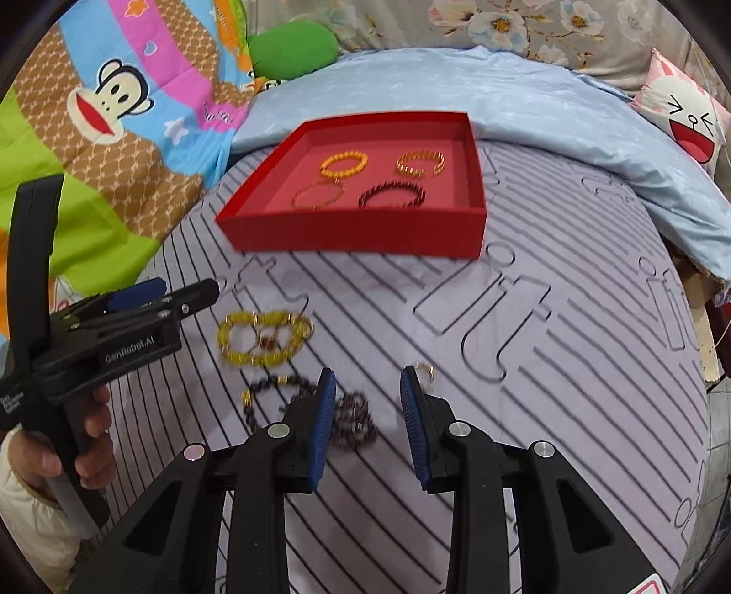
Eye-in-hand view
### The point at (366,204) is less than 20 cm from camera, true? Write 1 for yes and 0 for no.
0

### What's the camera's distance to the point at (240,293) (cm)? A rough figure will do.
24 cm

### Based on this photo, what's the distance between the point at (366,204) and the point at (299,427) (cm)? A rough figure will do.
24 cm

### From the camera, how far is the point at (484,102) (cm)? A rough figure will do.
35 cm

### Need depth of the point at (316,355) from the camera. Report lengths in cm. A rough figure will do.
20 cm

### distance from the point at (240,293) to the point at (249,158) (cm)? A rough figure will do.
32 cm

### The point at (418,152) is how far from the camera (cm)? A rough figure will do.
32 cm

### What depth does the camera see the point at (249,158) at (cm)? A rough figure will do.
42 cm

